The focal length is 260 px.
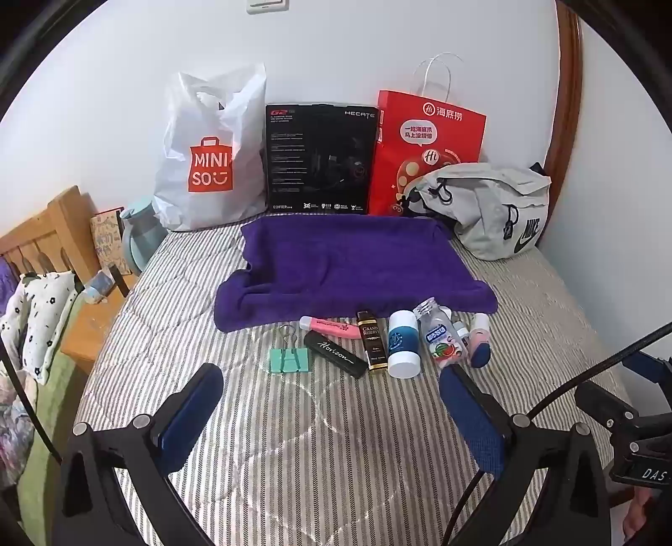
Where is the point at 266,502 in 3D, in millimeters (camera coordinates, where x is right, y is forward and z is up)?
(-58, 167, -189)

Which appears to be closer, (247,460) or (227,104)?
(247,460)

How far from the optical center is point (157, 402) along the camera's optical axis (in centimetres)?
22.4

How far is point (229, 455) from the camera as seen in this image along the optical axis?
0.197 m

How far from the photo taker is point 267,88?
15.68 inches

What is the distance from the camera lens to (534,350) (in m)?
0.295

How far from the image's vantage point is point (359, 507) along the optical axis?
0.168m

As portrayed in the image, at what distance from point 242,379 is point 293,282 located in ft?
0.513

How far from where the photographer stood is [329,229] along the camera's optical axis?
1.511 ft

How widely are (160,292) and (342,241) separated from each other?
1.064ft

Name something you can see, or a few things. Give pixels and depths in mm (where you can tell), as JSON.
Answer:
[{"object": "black rectangular case", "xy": [336, 355], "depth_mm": 280}, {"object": "folded purple towel", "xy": [353, 261], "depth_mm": 414}, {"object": "clear plastic bottle", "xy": [443, 336]}, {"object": "mint-green binder clip", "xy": [289, 359], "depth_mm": 272}, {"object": "white-and-blue cylindrical container", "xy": [403, 345], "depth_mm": 265}]

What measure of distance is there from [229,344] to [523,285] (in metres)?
0.520

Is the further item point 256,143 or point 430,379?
point 256,143

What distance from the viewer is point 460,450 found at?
20.4 centimetres

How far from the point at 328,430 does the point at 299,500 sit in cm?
7.8

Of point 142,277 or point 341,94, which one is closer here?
point 142,277

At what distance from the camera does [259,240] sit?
0.401 metres

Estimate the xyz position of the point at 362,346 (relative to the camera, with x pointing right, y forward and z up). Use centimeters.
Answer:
(3.7, 30.3, -6.7)
